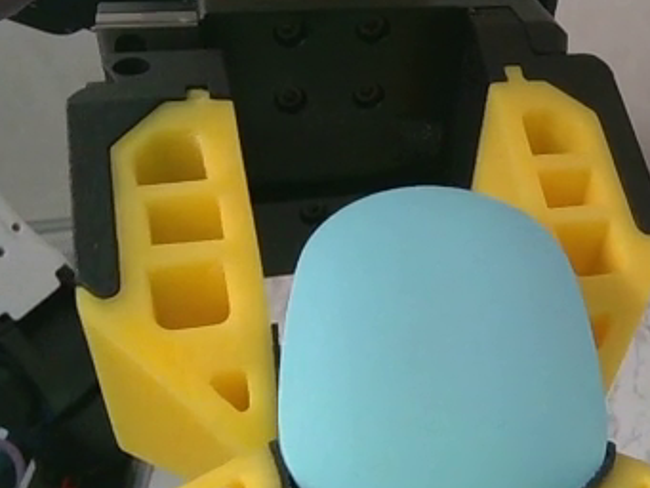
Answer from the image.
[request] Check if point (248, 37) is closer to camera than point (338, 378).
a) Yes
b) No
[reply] b) No
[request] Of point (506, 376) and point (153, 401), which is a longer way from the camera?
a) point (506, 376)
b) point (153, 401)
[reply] b) point (153, 401)
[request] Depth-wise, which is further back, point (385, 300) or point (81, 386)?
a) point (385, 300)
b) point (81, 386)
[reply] b) point (81, 386)
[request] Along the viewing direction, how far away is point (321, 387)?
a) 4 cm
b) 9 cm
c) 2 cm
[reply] b) 9 cm
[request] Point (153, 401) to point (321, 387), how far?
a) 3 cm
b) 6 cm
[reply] a) 3 cm
